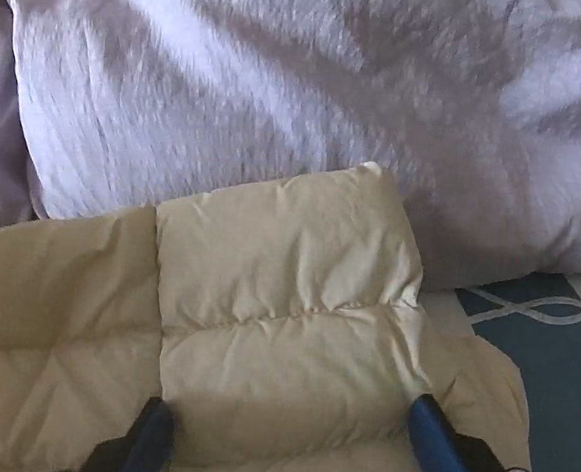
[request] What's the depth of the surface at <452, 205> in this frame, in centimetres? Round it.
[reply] around 18 centimetres
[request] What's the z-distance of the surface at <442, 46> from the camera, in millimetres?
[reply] around 171 millimetres
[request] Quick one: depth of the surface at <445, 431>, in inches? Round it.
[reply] around 3 inches
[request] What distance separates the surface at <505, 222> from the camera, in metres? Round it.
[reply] around 0.19 metres
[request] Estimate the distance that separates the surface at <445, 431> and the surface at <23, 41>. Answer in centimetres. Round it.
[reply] around 27 centimetres
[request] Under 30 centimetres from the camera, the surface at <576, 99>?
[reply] yep
